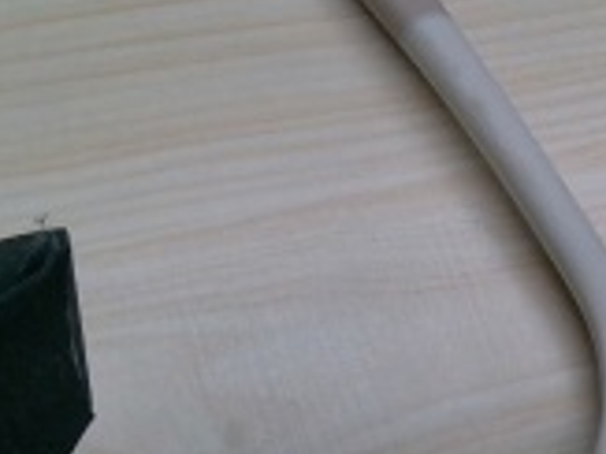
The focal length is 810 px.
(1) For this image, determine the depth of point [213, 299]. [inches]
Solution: 7.9 inches
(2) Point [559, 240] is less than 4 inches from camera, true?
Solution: no
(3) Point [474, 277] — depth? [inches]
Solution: 7.9 inches
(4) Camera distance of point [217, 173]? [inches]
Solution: 8.7 inches
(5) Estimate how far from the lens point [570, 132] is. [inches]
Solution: 8.8 inches
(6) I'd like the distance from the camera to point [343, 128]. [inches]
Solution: 8.9 inches
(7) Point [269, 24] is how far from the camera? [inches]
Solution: 9.7 inches
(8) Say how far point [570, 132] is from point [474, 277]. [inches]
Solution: 2.2 inches
